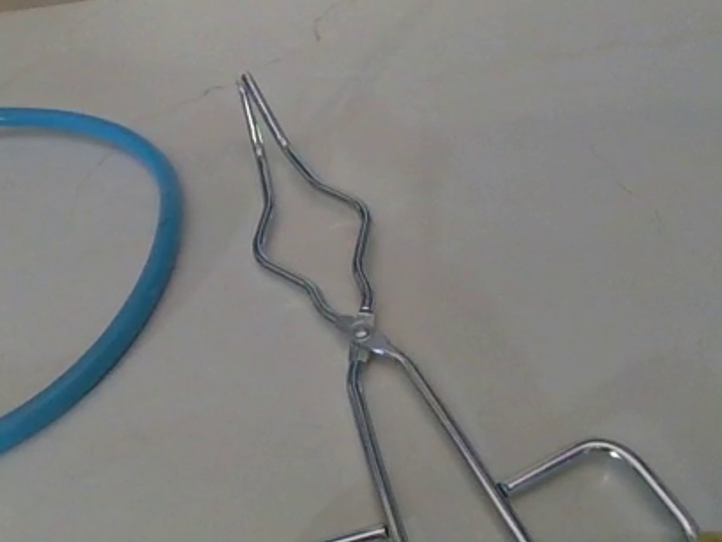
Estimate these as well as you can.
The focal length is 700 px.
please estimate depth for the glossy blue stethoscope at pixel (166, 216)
The camera is 25.8 cm from the glossy blue stethoscope at pixel (166, 216).

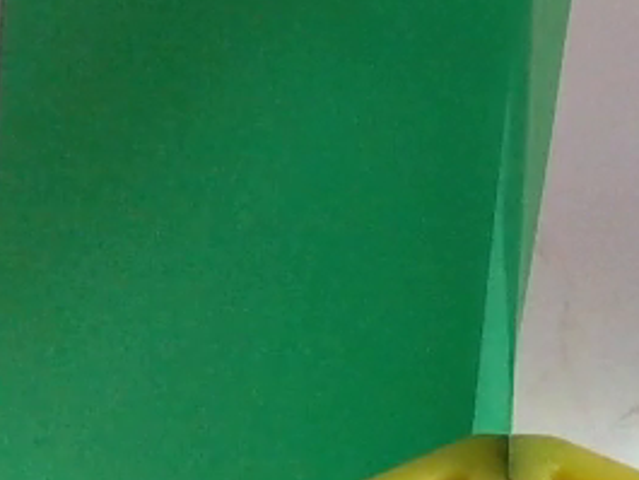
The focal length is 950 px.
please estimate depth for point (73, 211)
The camera is 11.3 cm from point (73, 211).

